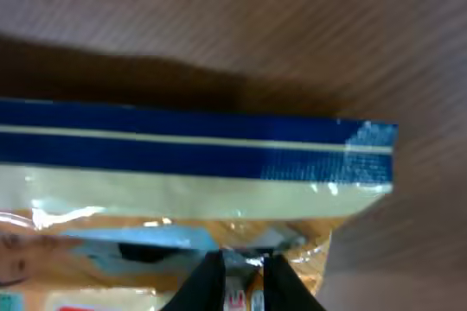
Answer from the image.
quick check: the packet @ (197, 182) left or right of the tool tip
That's left.

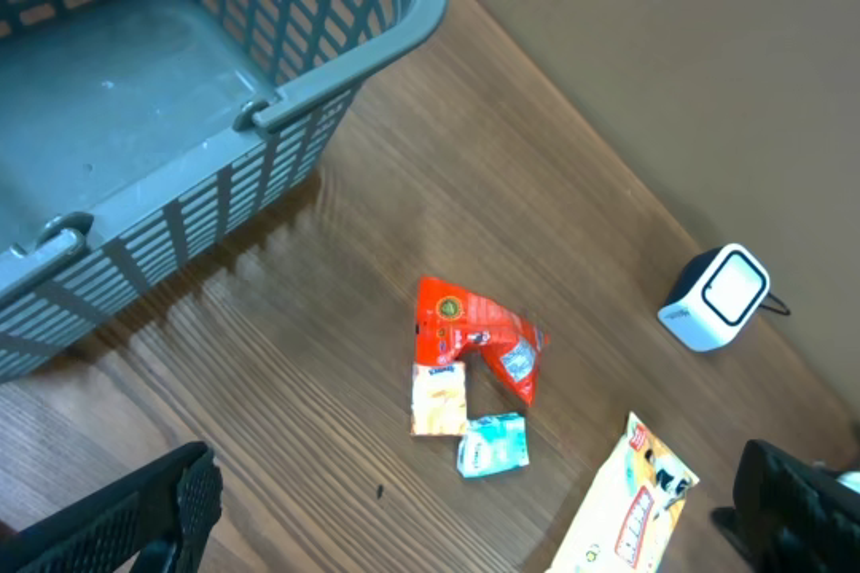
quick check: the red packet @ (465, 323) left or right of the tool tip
That's left.

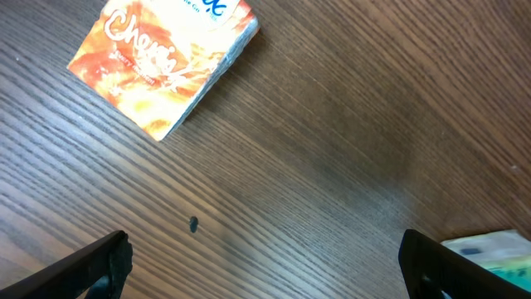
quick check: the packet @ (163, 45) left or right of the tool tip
That's left.

